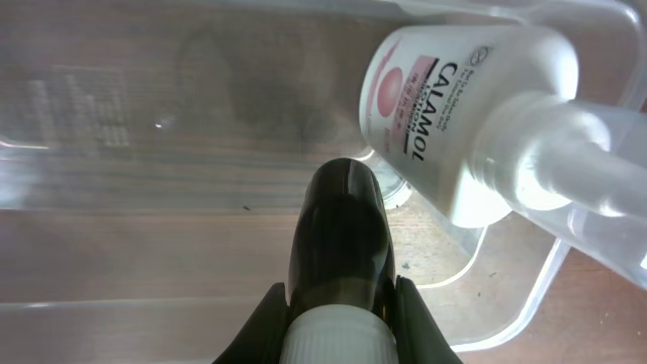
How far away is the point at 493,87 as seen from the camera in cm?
8.8

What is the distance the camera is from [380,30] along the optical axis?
171 millimetres

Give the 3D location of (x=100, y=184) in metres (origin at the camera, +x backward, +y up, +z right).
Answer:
(-0.185, -0.002, -0.125)

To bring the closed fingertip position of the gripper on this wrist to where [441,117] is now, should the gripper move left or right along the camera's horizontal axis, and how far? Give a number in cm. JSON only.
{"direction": "right", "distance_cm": 3.8}

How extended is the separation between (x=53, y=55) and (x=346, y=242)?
0.168m

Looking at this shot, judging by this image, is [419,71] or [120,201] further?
[120,201]

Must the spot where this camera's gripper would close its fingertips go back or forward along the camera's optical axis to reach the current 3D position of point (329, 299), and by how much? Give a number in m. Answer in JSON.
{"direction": "back", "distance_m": 0.019}

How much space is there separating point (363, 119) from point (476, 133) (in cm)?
8.1

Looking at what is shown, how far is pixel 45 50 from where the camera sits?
153mm

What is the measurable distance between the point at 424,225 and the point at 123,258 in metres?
0.201

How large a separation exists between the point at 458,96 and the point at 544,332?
318mm

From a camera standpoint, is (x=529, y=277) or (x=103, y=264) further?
(x=529, y=277)

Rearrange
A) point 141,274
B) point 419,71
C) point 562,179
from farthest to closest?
point 141,274 → point 419,71 → point 562,179

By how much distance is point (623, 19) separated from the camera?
186 mm

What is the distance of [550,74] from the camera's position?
0.279ft

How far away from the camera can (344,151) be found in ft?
0.645

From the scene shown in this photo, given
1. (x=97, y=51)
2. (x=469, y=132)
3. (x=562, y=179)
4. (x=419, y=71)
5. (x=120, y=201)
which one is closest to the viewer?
(x=562, y=179)

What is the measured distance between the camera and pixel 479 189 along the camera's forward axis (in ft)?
0.324

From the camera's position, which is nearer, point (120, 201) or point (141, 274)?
point (120, 201)

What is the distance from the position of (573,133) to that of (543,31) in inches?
1.28

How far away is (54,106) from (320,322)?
17.9 cm

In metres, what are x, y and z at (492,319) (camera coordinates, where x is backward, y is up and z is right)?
(-0.287, -0.122, 0.152)

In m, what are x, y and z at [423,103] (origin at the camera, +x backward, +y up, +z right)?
(-0.111, 0.026, 0.035)

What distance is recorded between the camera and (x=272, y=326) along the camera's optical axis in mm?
67

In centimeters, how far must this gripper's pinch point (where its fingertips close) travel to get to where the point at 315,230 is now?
2.1

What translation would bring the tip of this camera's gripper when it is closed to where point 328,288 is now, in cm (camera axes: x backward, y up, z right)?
(1.7, 0.9, 0.2)

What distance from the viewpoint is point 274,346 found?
61 millimetres
